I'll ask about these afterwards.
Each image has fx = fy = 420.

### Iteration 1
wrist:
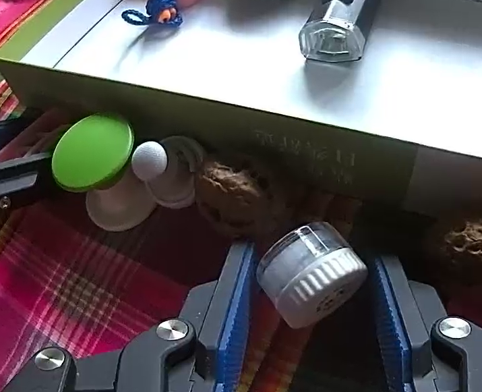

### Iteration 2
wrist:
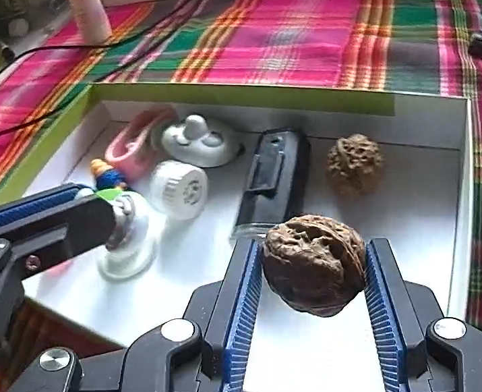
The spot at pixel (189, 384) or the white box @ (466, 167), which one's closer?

Going with the spot at pixel (189, 384).

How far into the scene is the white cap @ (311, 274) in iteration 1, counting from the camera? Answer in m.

I'd estimate 0.103 m.

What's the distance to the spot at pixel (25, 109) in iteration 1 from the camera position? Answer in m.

Looks like 0.207 m.

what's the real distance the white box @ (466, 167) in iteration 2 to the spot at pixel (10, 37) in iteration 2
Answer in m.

I'd say 0.617 m.

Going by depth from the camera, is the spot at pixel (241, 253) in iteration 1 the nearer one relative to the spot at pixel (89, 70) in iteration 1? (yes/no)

Yes

